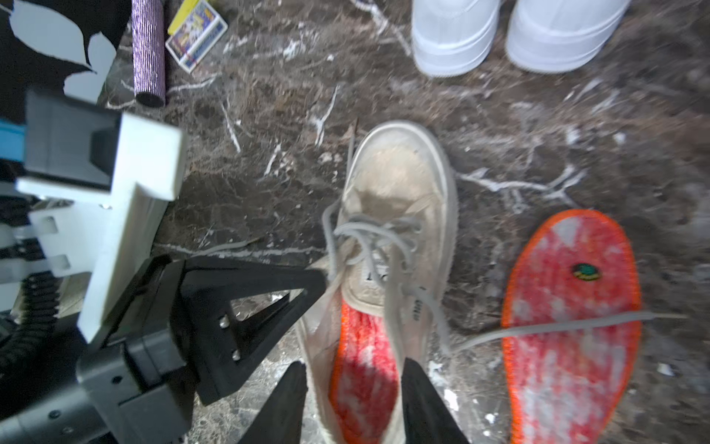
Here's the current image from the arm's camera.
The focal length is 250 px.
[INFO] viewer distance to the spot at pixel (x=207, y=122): 0.350 m.
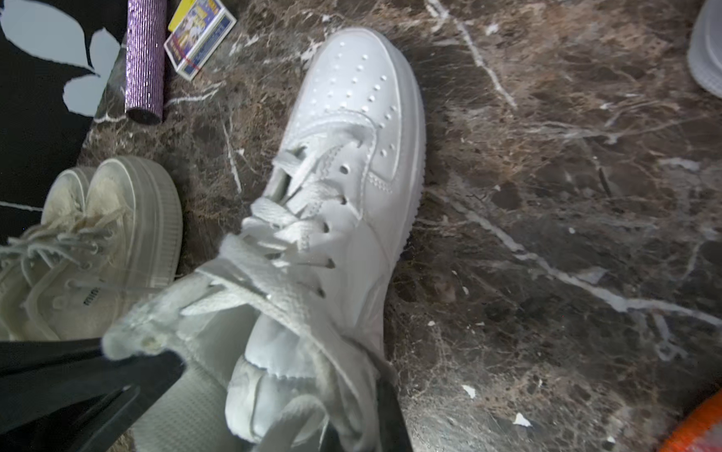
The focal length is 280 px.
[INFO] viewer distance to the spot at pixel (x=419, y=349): 0.177 m.
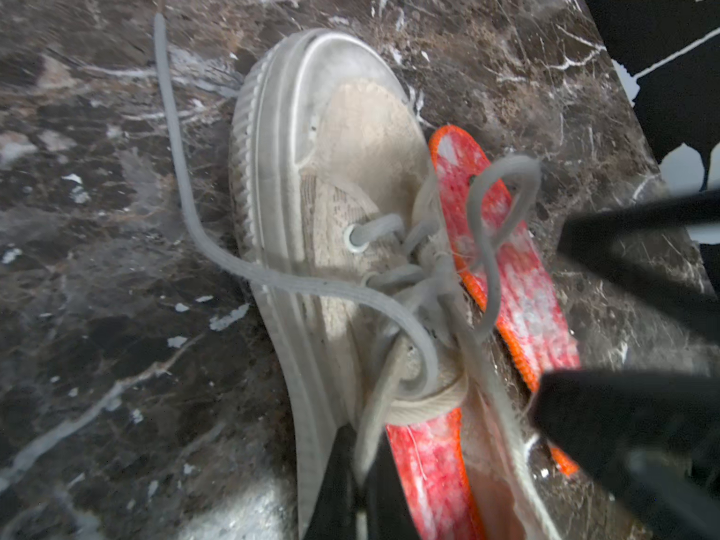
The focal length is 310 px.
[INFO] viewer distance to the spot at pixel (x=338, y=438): 0.087 m.
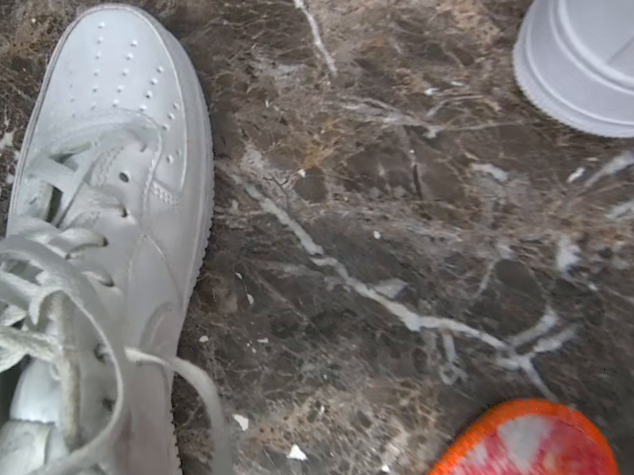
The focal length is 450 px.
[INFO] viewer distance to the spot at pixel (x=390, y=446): 0.204 m.
